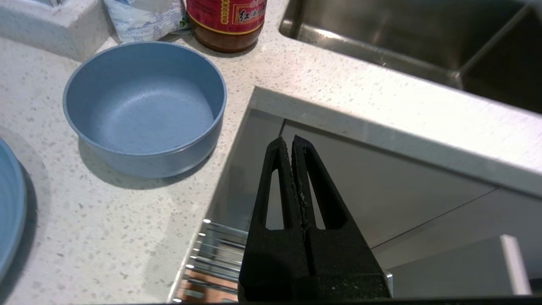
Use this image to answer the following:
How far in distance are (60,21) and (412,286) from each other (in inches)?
24.70

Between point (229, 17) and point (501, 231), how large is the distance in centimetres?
59.8

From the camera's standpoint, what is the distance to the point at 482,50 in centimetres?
62.8

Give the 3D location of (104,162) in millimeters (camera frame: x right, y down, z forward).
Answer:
(-145, 6, 241)

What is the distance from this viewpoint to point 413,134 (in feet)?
1.115

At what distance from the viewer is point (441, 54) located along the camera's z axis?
2.223 feet

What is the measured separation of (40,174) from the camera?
0.749 feet

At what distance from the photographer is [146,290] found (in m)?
0.203

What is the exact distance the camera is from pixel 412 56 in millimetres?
692

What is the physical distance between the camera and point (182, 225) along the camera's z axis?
227mm

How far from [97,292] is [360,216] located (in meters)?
0.505

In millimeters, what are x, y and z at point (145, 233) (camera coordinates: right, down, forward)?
(-101, 62, 223)

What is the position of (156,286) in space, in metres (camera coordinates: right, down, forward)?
(-0.084, 0.097, 0.205)

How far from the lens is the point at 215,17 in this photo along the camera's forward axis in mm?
285

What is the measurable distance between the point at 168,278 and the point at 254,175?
30.8cm

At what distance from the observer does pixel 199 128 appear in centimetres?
26.1
